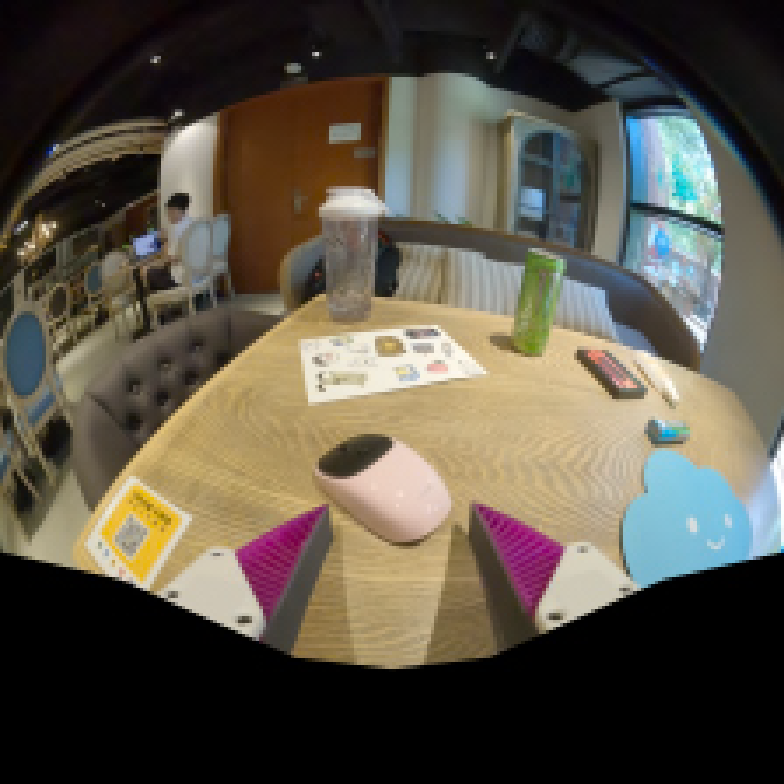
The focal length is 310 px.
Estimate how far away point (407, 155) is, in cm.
218.9
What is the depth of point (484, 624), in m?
0.139
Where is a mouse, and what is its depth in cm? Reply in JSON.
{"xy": [383, 484], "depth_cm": 19.7}
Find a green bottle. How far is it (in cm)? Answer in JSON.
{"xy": [544, 281], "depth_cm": 36.0}
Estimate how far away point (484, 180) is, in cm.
218.8
